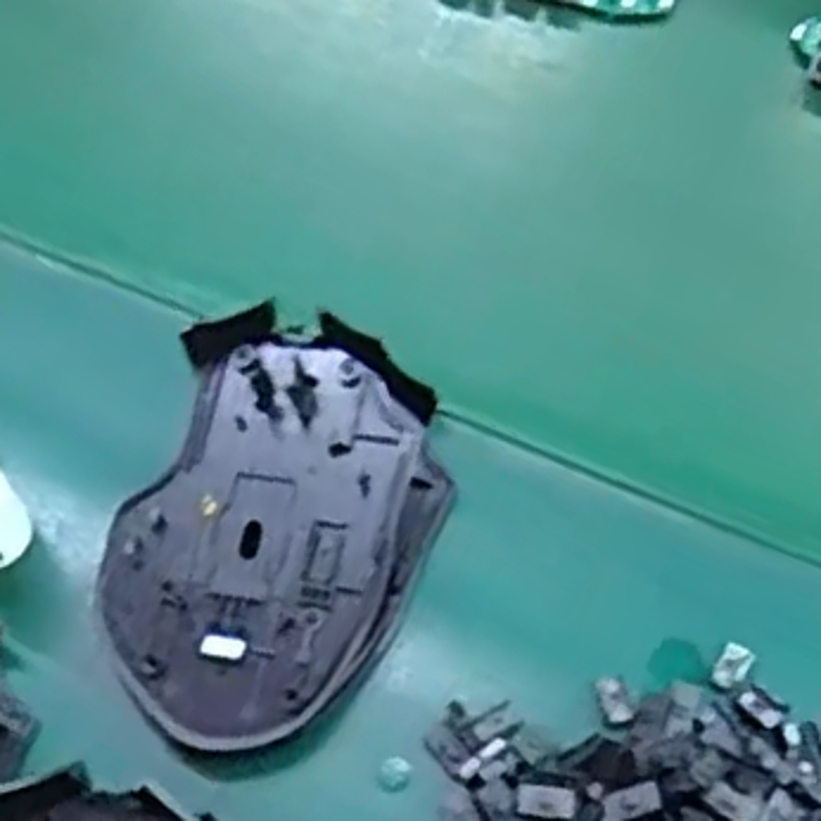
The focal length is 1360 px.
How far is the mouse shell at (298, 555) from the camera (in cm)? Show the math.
Edges: (338, 317), (180, 747)
True size ≈ 12.4 cm
Apparent size = √((338 − 180)² + (747 − 317)²) = 458 px
Distance = focal length × true size ÷ apparent size = 1360 × 12.4 ÷ 458 = 36.8 cm
